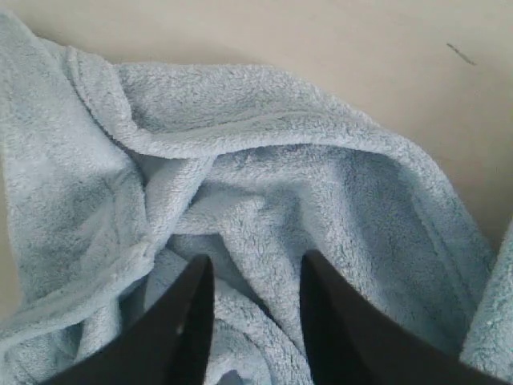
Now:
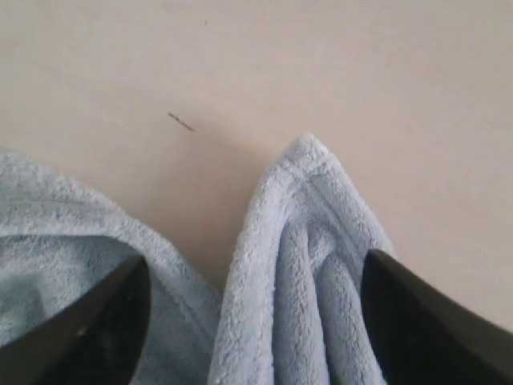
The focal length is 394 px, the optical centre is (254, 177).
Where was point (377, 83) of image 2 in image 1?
out of view
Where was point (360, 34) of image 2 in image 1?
out of view
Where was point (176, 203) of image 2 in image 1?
[442, 140]
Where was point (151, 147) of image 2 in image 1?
[423, 79]
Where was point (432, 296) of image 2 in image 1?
on the gripper
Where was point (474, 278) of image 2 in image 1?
out of view
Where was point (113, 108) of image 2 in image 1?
[388, 36]
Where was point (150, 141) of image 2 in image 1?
[423, 72]
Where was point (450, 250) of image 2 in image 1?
out of view
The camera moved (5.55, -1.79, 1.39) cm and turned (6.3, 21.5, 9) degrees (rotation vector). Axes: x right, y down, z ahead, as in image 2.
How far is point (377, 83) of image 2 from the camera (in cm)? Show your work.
In image 1: out of view, so can't triangulate
Depth by eye ≈ 23.3 cm
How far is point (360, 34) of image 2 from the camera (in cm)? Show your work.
In image 1: out of view, so can't triangulate
Depth by eye ≈ 23.6 cm
